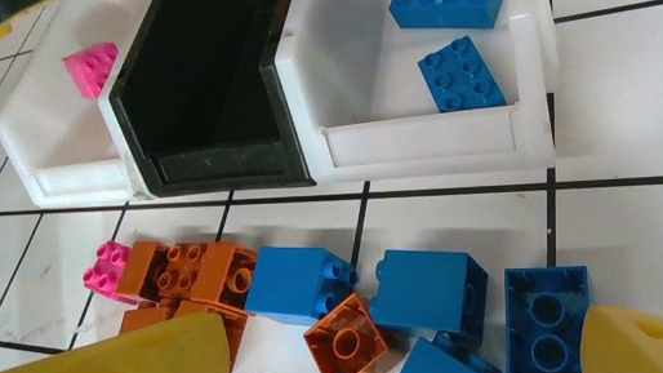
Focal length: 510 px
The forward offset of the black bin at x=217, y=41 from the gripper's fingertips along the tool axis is 29.3 centimeters.
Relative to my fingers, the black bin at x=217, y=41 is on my left.
